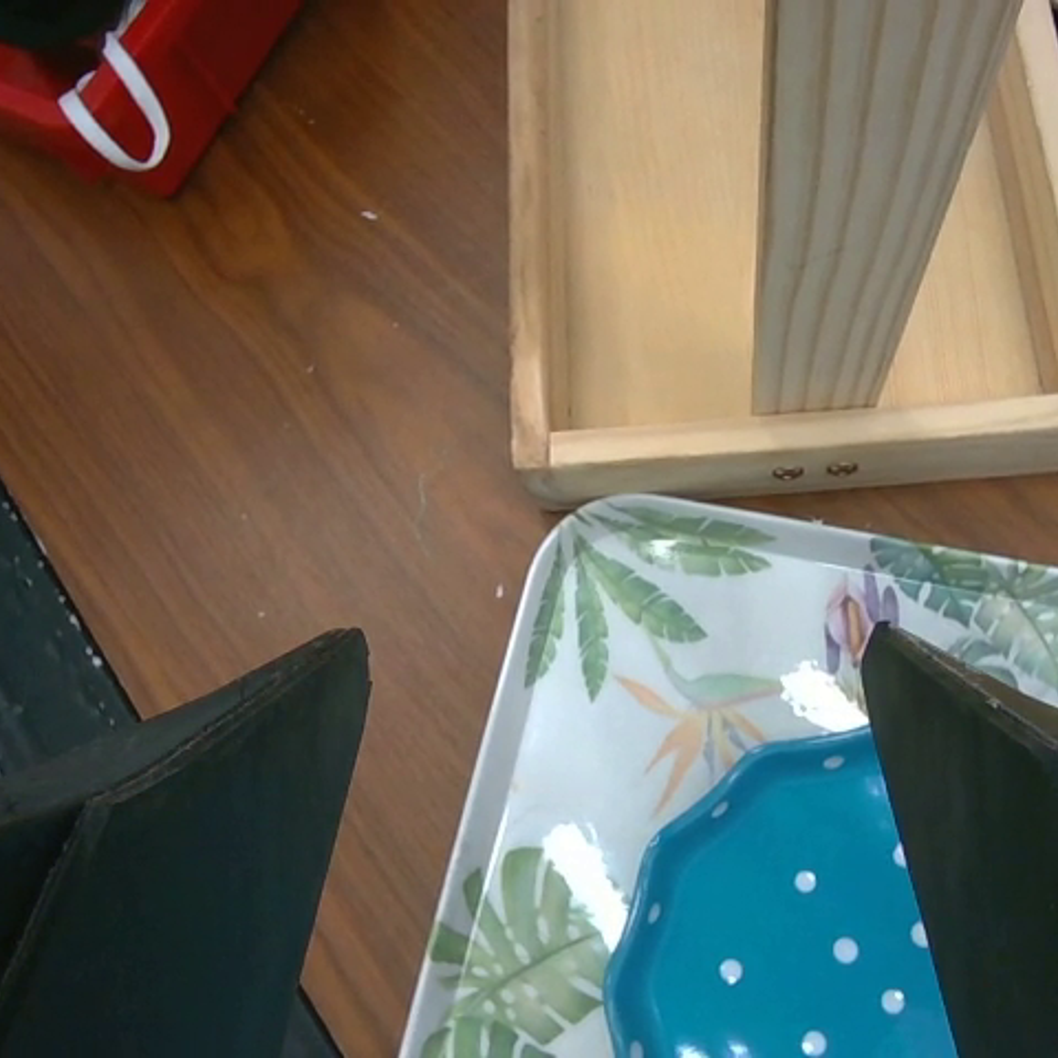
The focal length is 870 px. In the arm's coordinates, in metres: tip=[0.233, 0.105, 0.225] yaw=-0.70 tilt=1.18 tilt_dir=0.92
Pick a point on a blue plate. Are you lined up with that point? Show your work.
Blue plate: pixel (772, 942)
Spot straight below the gripper: (686, 740)
Gap right in the image ≈ 0.030 m
Gap up in the image ≈ -0.073 m
Image right, in the arm's axes = (cos(yaw), sin(yaw)) = (cos(-0.70), sin(-0.70)) = (0.765, -0.644)
Image up, in the arm's axes = (-sin(yaw), cos(yaw)) = (0.644, 0.765)
Move = gap right × image right + gap up × image up = 0.030 × (0.765, -0.644) + (-0.073) × (0.644, 0.765) = (-0.024, -0.075) m
Target = tip + move = (0.233, 0.105) + (-0.024, -0.075) = (0.209, 0.030) m
Distance to move = √((-0.024)² + (-0.075)²) = 0.079 m
Lined up (within 0.02 m)? 0.079 ≥ 0.02, so no
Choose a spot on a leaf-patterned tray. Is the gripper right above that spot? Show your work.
Leaf-patterned tray: pixel (688, 633)
Spot straight below the gripper: (686, 740)
Gap right in the image ≈ 0.002 m
Gap up in the image ≈ 0.043 m
Image right, in the arm's axes = (cos(yaw), sin(yaw)) = (cos(-0.70), sin(-0.70)) = (0.765, -0.644)
Image up, in the arm's axes = (-sin(yaw), cos(yaw)) = (0.644, 0.765)
Move = gap right × image right + gap up × image up = 0.002 × (0.765, -0.644) + 0.043 × (0.644, 0.765) = (0.029, 0.032) m
Target = tip + move = (0.233, 0.105) + (0.029, 0.032) = (0.262, 0.137) m
Distance to move = √(0.029² + 0.032²) = 0.043 m
Lined up (within 0.02 m)? 0.043 ≥ 0.02, so no
